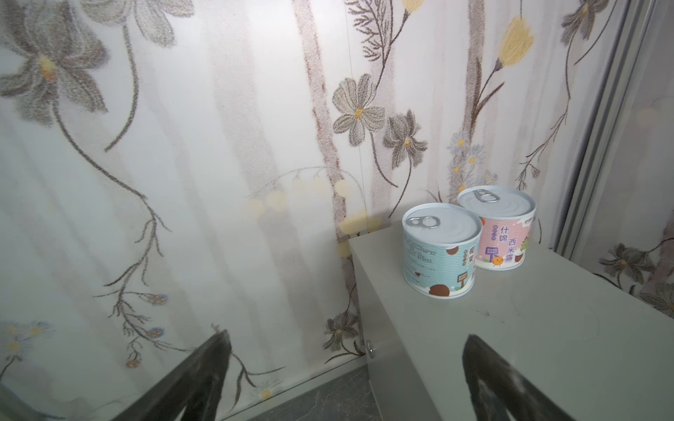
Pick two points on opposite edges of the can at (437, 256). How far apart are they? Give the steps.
Physical size ~ 9.4 cm
Endpoints: (432, 296), (445, 204)
Apparent size = sqrt((445 - 432)**2 + (296 - 204)**2) = 93 px
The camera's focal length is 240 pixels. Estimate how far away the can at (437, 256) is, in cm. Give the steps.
Distance from the camera = focal length * physical size / apparent size = 240 * 9.4 / 93 = 24.3 cm
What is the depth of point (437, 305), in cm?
23.0
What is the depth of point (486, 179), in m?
0.539
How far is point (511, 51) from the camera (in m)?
0.439
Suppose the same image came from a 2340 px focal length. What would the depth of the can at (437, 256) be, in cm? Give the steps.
Distance from the camera = focal length * physical size / apparent size = 2340 * 9.4 / 93 = 236.5 cm
